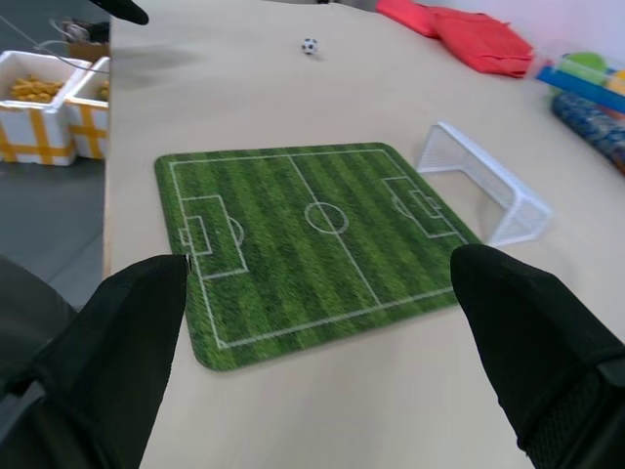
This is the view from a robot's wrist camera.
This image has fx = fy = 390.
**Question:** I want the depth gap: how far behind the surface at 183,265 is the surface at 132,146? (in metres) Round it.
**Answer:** 0.24 metres

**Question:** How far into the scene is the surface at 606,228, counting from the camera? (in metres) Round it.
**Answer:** 0.37 metres

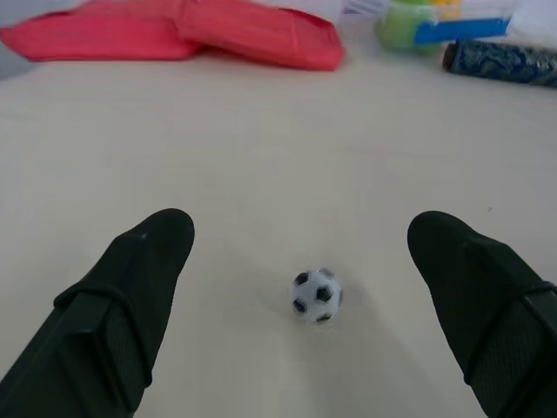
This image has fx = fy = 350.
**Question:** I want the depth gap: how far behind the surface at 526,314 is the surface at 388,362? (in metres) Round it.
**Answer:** 0.07 metres

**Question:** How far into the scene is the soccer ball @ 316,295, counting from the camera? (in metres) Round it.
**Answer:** 0.15 metres

